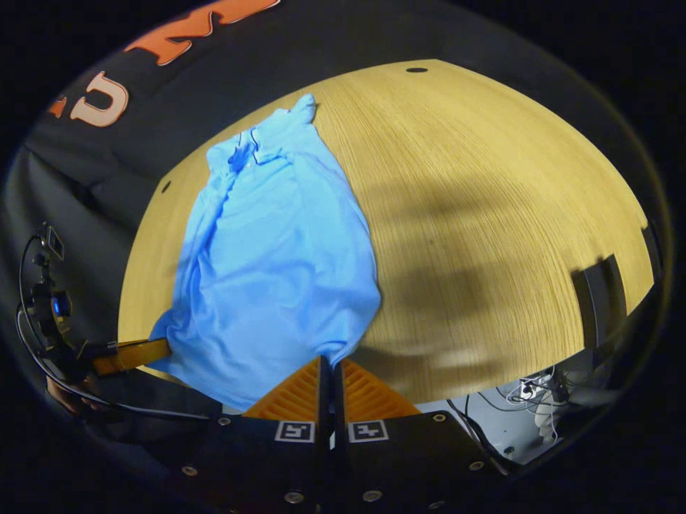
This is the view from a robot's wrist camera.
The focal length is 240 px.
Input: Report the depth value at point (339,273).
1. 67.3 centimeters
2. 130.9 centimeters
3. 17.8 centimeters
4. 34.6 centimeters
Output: 3
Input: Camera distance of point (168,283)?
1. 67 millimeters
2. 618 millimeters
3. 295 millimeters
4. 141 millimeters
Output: 3
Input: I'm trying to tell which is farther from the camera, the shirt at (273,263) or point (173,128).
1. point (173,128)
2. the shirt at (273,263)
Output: 1
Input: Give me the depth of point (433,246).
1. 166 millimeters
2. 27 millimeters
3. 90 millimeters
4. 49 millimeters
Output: 1
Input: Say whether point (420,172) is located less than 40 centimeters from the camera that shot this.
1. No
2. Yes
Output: 2
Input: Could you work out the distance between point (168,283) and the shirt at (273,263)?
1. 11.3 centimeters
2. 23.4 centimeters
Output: 2
